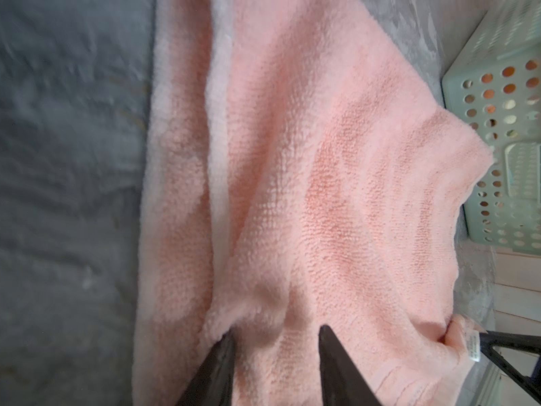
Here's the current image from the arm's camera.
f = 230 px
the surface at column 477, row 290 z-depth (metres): 0.376
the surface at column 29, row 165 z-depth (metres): 0.064
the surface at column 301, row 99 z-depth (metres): 0.092
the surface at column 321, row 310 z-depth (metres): 0.122
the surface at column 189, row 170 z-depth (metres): 0.085
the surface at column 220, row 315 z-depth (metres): 0.083
